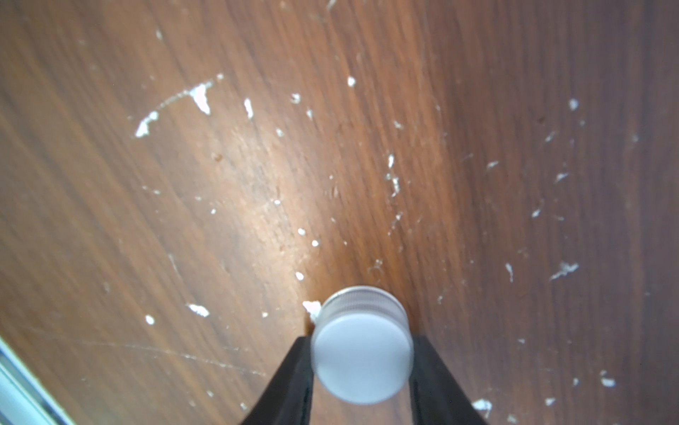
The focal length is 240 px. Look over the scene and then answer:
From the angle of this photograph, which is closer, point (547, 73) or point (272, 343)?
point (547, 73)

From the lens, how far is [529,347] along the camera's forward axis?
100 millimetres

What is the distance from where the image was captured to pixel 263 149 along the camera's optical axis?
80 millimetres

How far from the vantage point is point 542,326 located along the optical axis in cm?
9.7

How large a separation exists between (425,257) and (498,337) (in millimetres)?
47

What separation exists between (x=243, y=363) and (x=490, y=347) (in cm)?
10.5

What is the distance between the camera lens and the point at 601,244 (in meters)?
0.09

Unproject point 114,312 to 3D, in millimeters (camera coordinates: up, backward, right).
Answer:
(-38, -97, -97)

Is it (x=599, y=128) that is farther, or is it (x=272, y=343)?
(x=272, y=343)

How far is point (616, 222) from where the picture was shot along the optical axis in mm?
86

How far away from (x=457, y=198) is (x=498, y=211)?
0.02 m

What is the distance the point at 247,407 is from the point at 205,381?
22mm

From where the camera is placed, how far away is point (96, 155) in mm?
81

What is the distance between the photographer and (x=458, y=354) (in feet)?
0.33

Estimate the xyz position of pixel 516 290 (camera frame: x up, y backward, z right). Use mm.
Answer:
(-28, -93, 64)

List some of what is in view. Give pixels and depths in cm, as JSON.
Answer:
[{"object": "wooden table", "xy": [220, 184], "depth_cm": 8.3}, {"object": "white bottle cap", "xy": [361, 357], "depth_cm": 7.8}]

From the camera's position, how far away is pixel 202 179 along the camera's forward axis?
0.272ft
